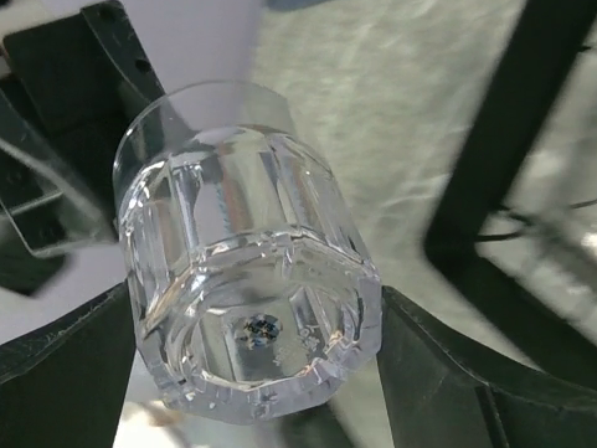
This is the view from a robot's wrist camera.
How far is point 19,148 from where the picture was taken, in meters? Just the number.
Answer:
0.187
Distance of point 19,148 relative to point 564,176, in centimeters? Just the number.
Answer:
27.5
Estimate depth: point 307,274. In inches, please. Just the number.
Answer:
4.9
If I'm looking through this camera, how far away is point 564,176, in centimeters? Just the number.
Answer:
28.0
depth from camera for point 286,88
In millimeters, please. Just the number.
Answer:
578
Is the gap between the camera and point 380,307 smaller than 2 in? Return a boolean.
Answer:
False
